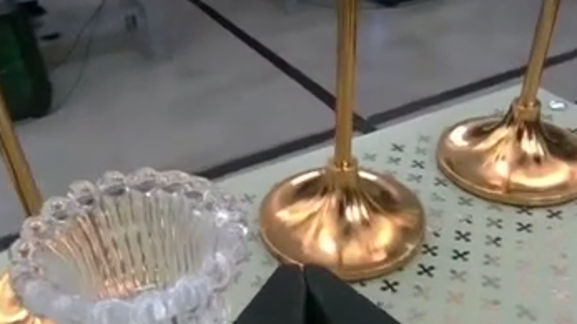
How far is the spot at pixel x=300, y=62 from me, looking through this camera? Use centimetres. 285.0 centimetres
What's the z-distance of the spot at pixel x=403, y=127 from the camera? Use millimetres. 289 millimetres
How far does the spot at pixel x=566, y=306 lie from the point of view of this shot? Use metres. 0.185 metres
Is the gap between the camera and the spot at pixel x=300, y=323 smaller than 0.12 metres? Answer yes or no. yes
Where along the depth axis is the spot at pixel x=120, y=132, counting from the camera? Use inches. 92.7 inches
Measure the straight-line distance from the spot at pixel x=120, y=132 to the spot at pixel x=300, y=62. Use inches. 40.0 inches
